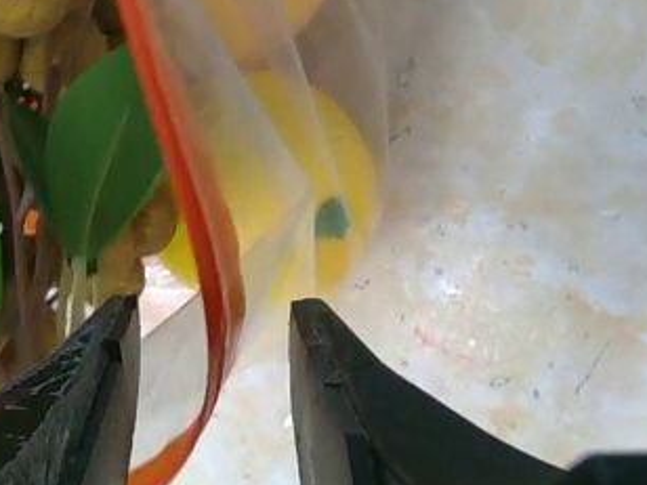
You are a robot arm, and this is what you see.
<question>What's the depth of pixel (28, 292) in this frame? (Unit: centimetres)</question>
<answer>16.8 cm</answer>
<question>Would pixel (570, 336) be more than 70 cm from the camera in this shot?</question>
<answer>nope</answer>
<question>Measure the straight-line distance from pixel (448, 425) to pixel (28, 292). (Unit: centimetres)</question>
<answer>10.9 cm</answer>
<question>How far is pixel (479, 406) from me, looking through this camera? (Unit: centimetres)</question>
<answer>31.1 cm</answer>
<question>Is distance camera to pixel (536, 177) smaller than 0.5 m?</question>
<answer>yep</answer>
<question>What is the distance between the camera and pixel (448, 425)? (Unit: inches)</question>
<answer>3.5 in</answer>
